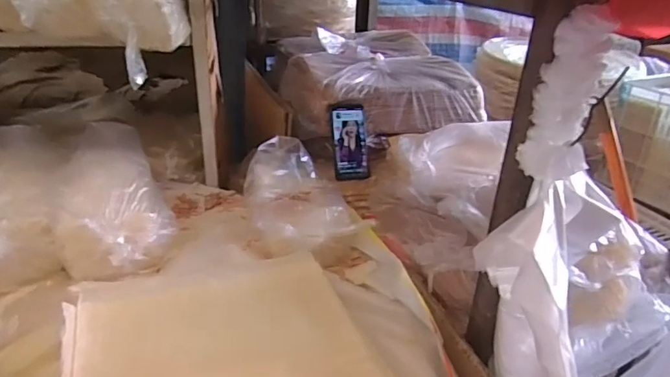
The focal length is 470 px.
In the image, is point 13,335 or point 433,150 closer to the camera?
point 13,335

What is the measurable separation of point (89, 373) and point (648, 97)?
1.756 metres

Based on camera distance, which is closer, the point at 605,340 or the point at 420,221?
the point at 605,340

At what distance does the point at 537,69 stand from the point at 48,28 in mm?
741

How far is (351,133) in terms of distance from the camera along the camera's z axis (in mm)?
1023

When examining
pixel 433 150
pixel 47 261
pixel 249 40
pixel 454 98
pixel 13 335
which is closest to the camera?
pixel 13 335

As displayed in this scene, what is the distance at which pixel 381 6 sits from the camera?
2774mm

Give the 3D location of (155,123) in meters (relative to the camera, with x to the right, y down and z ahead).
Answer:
(-0.448, -0.163, 1.185)

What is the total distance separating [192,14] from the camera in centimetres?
86.2

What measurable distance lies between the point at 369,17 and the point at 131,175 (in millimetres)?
1239

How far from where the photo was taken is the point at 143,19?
761 mm

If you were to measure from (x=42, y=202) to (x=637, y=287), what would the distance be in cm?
87.9

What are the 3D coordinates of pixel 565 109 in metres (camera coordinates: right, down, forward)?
(0.206, -0.070, 0.423)

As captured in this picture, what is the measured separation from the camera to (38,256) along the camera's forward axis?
0.705 m

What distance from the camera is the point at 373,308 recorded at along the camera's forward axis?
0.674m

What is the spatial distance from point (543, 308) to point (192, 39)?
74.8cm

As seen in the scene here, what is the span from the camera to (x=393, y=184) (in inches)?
37.10

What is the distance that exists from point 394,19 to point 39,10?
7.616ft

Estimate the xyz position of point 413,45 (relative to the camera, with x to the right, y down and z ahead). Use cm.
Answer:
(24.9, -45.8, 151.5)

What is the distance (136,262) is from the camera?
73.1 cm

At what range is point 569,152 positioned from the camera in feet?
1.392

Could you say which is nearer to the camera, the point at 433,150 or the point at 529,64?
the point at 529,64

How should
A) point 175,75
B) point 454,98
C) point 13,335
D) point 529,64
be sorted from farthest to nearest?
point 175,75 → point 454,98 → point 13,335 → point 529,64
